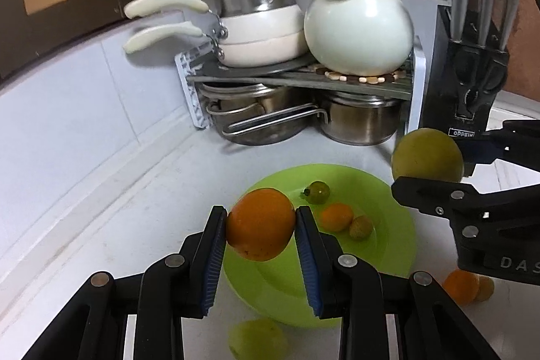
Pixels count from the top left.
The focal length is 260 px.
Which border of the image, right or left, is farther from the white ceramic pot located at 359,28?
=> left
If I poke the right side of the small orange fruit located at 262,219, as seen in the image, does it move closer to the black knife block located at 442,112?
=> no
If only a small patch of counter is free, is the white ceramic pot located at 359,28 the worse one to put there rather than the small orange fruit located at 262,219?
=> yes
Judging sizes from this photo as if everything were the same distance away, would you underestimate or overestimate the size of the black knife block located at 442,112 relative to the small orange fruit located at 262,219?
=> underestimate
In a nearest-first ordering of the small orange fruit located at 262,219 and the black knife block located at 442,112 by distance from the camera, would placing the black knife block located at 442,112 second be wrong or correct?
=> correct
